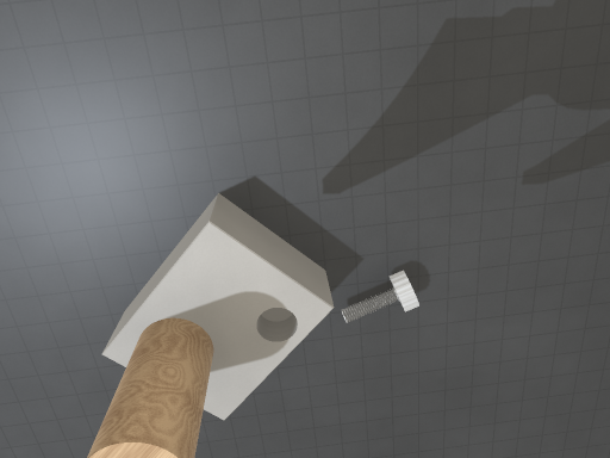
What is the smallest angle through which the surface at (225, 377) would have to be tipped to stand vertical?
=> 90 degrees
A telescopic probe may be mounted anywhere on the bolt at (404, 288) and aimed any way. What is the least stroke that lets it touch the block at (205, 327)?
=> 0.7 inches
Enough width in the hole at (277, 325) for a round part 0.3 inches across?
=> yes
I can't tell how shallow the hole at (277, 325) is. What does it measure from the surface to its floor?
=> 0.6 inches
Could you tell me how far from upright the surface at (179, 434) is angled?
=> 0 degrees
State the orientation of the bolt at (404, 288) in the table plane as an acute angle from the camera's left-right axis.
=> 25 degrees
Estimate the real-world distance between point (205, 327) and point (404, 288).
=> 3.7 inches
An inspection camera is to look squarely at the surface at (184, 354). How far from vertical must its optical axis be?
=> 90 degrees
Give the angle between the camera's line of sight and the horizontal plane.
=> 67 degrees
